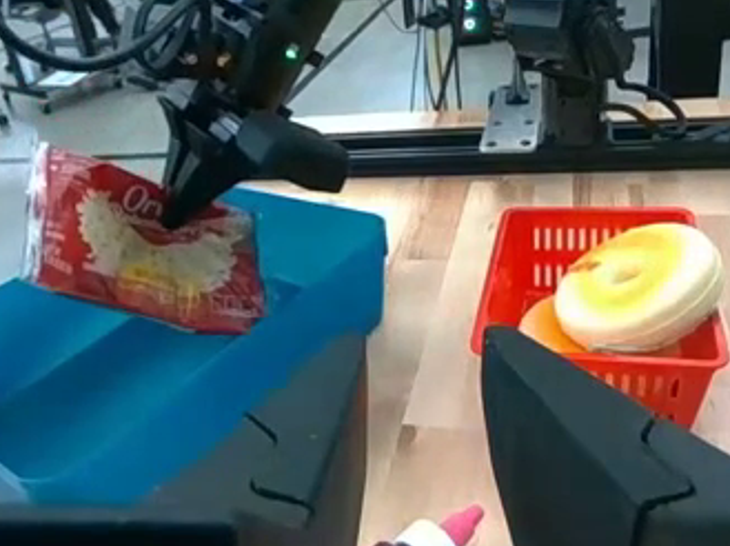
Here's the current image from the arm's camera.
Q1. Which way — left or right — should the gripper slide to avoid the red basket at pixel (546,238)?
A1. Left.

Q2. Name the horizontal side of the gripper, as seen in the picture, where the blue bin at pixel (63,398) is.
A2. Left.

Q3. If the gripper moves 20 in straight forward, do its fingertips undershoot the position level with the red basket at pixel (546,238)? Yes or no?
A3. No.

